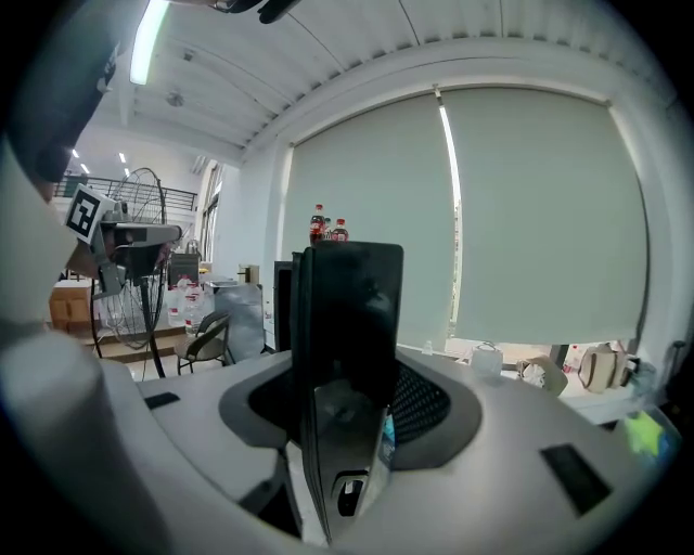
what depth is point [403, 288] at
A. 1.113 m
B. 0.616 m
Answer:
A
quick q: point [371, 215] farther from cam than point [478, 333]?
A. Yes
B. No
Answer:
A
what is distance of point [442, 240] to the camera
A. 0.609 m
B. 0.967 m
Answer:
B
